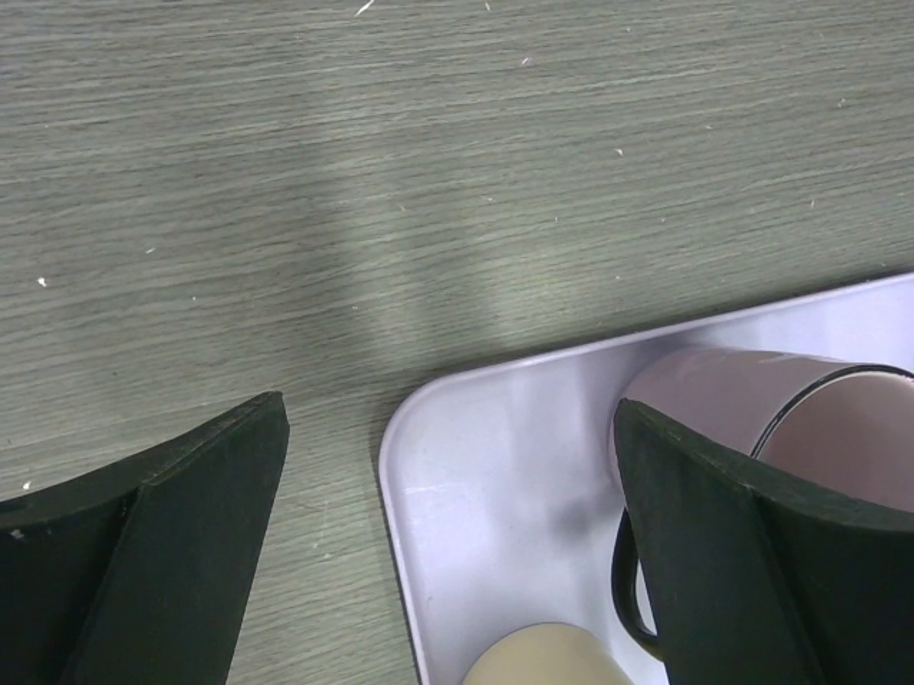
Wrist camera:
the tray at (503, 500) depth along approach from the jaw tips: 1.8 centimeters
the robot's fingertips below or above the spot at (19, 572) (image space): above
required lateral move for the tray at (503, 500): right
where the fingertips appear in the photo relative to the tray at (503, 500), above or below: above
